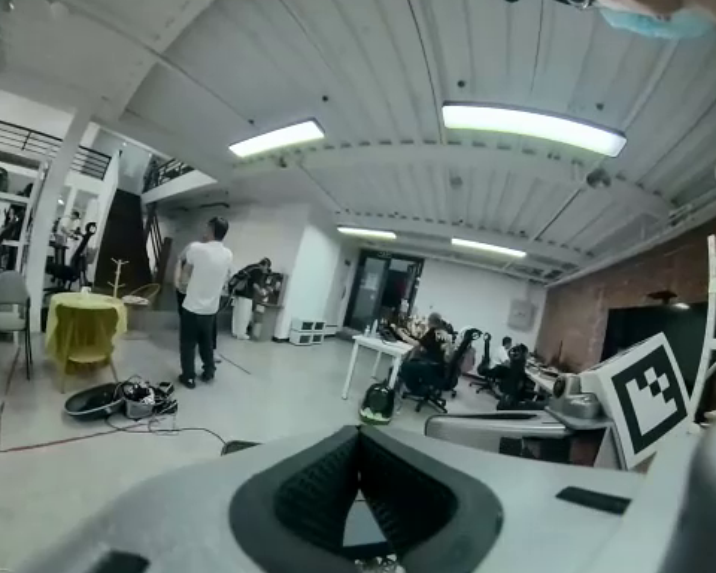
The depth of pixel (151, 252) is 452 cm.
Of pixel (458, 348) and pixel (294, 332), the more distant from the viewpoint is pixel (294, 332).
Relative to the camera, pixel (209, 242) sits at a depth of 188 cm.
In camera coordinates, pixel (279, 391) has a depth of 224 cm.
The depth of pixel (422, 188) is 311 cm.
